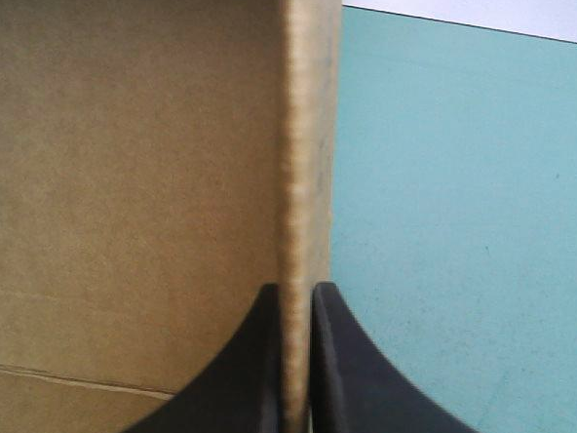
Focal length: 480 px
depth from camera for the surface at (214,232)
Measure in inches.
7.4 inches

What's the as-the-crow-flies distance from the surface at (320,375) to the surface at (565,59), in inches?
17.5 inches

The surface at (340,407) and the surface at (476,209): which one is nearer to the camera?
the surface at (340,407)

Distance of the surface at (530,263) from camera < 29 inches?
yep

What is the depth value of the surface at (320,375), in inches?
3.5 inches

